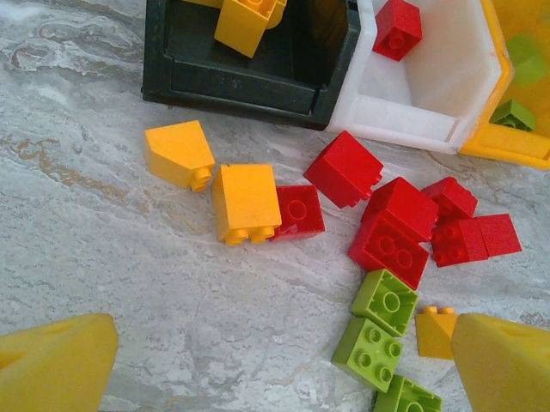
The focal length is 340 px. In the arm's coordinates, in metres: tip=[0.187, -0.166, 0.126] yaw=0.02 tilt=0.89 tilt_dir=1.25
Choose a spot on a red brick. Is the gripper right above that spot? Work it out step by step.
Red brick: at (299, 211)
Where the gripper would land: (208, 335)
Gap right in the image: about 0.048 m
Gap up in the image: about 0.074 m
Image right, in the arm's axes = (cos(yaw), sin(yaw)) = (cos(0.02), sin(0.02)) = (1.000, 0.020)
Image up, in the arm's axes = (-sin(yaw), cos(yaw)) = (-0.020, 1.000)
Move = gap right * image right + gap up * image up = 0.048 * (1.000, 0.020) + 0.074 * (-0.020, 1.000) = (0.047, 0.075) m
Target = tip + move = (0.187, -0.166) + (0.047, 0.075) = (0.234, -0.091) m
Length of the move = sqrt(0.047^2 + 0.075^2) = 0.089 m
Lined up (within 0.02 m)? 0.089 >= 0.02, so no
